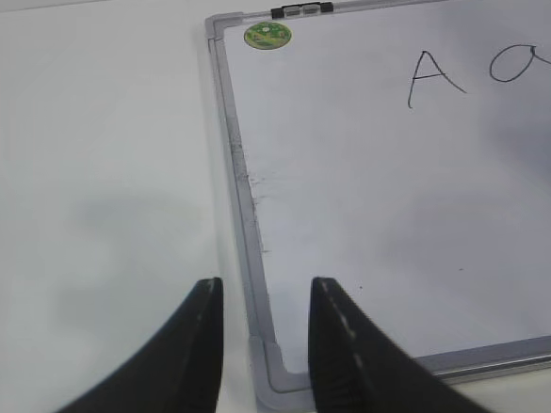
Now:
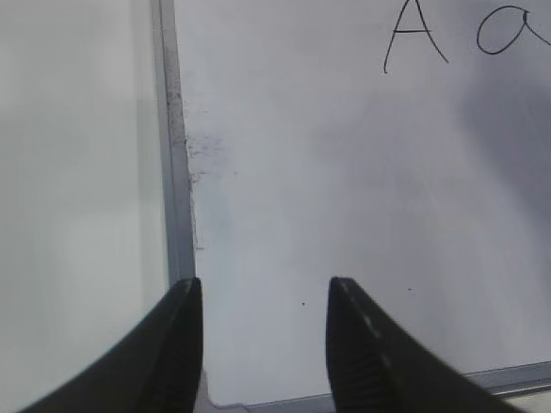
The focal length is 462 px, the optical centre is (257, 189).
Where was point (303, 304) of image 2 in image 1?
[360, 288]
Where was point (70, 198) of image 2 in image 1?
[162, 224]
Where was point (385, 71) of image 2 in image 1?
[410, 107]
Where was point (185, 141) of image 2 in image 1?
[247, 176]
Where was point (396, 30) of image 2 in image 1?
[414, 77]
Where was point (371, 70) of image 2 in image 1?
[397, 108]
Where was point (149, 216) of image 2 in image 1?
[223, 232]
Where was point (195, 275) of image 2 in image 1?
[263, 271]
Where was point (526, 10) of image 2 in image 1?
[532, 46]
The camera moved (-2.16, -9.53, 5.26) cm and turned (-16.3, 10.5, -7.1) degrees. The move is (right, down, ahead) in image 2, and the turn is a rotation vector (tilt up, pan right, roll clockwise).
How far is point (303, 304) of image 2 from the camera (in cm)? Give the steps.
In image 1: (360, 288)
Lens distortion: small
Corrected for the turn = (360, 288) rotated by (16.3, -10.5, 7.1) degrees = (268, 161)
Disparity in y = 161 − 304 = -143 px
Pixels from centre = 161 − 189 = -28 px
Depth = (focal length × move down − pixels from centre × move ahead) ÷ disparity = (462 × (-9.53) − (-28) × 5.26) ÷ (-143) = (-4402.86 − (-147.28)) ÷ (-143) = -4255.58 ÷ (-143) = 29.8 cm
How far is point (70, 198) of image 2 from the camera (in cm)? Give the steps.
In image 1: (162, 224)
Lens distortion: small
Corrected for the turn = (162, 224) rotated by (16.3, -10.5, 7.1) degrees = (70, 70)
Disparity in y = 70 − 198 = -128 px
Pixels from centre = 70 − 189 = -119 px
Depth = (focal length × move down − pixels from centre × move ahead) ÷ disparity = (462 × (-9.53) − (-119) × 5.26) ÷ (-128) = (-4402.86 − (-625.94)) ÷ (-128) = -3776.92 ÷ (-128) = 29.5 cm
